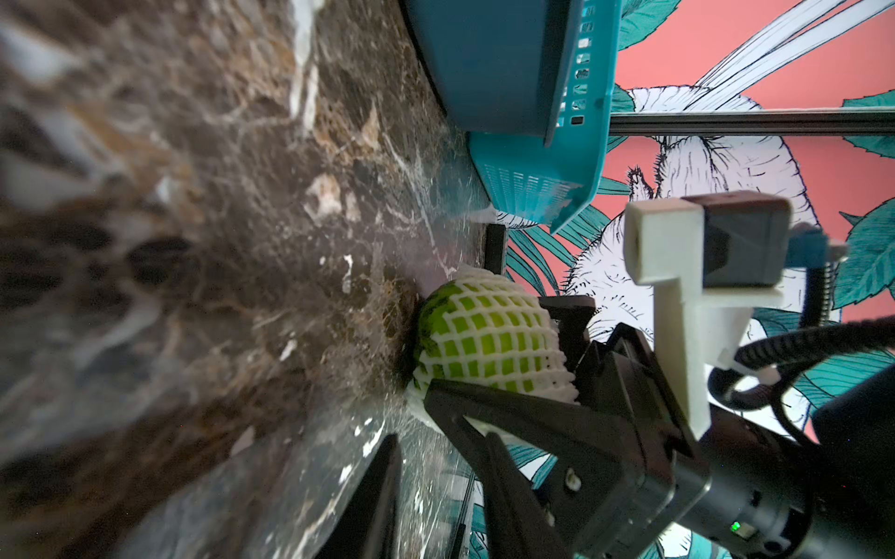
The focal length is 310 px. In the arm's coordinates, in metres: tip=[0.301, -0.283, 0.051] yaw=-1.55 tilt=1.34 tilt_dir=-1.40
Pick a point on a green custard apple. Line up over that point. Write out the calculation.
Green custard apple: pixel (488, 339)
Where the gripper would land: (331, 426)
Offset right in the picture ≈ 0.060 m
Offset up in the picture ≈ 0.004 m
Picture right, in the arm's axes = (cos(yaw), sin(yaw)) = (cos(-1.55), sin(-1.55)) = (0.021, -1.000)
Picture up, in the arm's axes = (-sin(yaw), cos(yaw)) = (1.000, 0.021)
Move = offset right * picture right + offset up * picture up = 0.060 * (0.021, -1.000) + 0.004 * (1.000, 0.021) = (0.005, -0.060) m
New position = tip + move = (0.301, -0.283) + (0.005, -0.060) = (0.306, -0.343) m
Length of the move = sqrt(0.005^2 + (-0.060)^2) = 0.060 m
Lined up before moving (within 0.02 m)? 0.060 >= 0.02, so no
